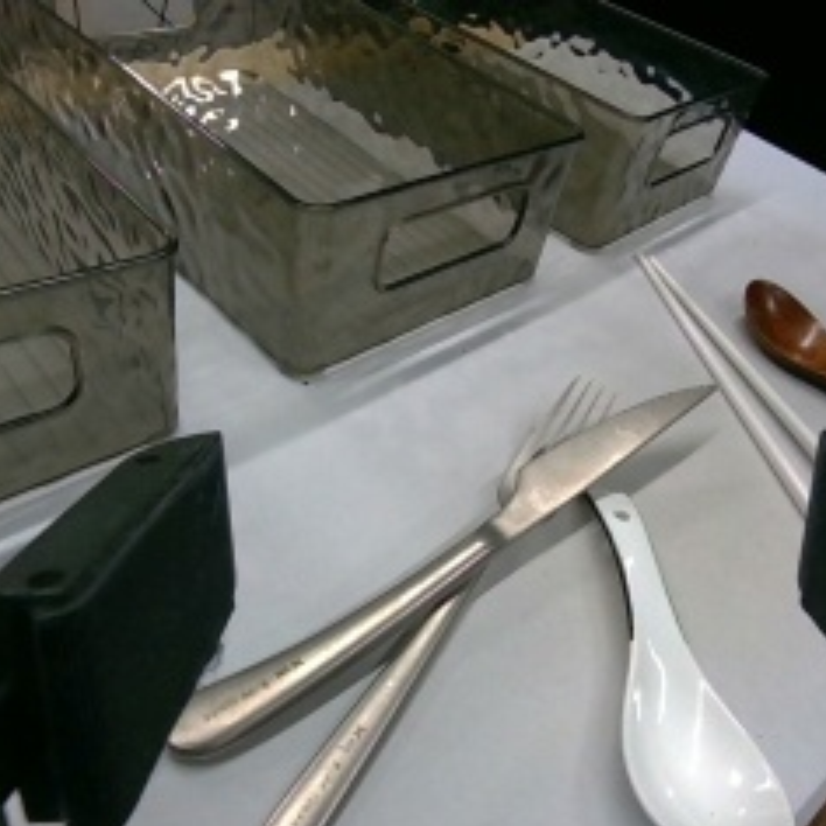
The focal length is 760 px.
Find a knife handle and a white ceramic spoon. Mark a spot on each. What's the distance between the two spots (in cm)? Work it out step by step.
Knife handle: pixel (229, 708), depth ≈ 20.0 cm
White ceramic spoon: pixel (708, 789), depth ≈ 19.8 cm
Offset in the image plane ≈ 12.8 cm
Depth offset = 20.0 − 19.8 = 0.2 cm
Total distance = √(offset in the image plane² + depth offset²) = √(12.8² + 0.2²) = 12.8 cm
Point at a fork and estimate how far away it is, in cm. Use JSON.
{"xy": [313, 803], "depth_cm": 18.9}
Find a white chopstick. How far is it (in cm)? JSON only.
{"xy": [701, 337], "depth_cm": 37.6}
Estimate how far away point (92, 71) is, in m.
0.30
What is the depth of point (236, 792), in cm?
18.9
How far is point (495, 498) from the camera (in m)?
0.28
